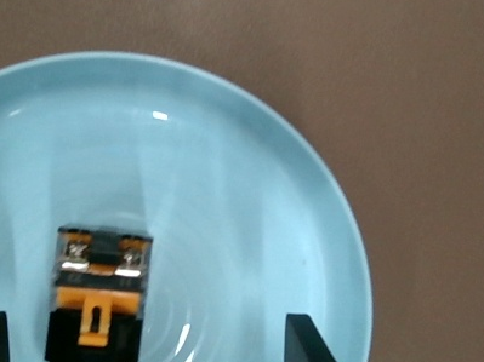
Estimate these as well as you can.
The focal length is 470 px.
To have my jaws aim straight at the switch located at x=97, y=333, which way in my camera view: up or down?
up
